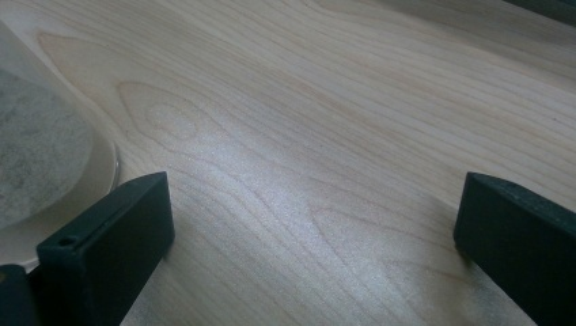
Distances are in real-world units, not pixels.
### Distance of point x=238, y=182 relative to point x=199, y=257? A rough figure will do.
The distance is about 36 mm.

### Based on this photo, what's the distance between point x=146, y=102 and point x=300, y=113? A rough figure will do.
Straight line: 80 mm.

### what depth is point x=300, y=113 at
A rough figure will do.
Depth: 147 mm.

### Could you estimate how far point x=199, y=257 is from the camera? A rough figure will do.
About 110 mm.

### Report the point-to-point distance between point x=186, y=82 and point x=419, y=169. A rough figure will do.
It's about 124 mm.

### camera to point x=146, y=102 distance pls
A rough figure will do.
151 mm, roughly.

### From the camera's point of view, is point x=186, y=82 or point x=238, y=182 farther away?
Point x=186, y=82, by depth.

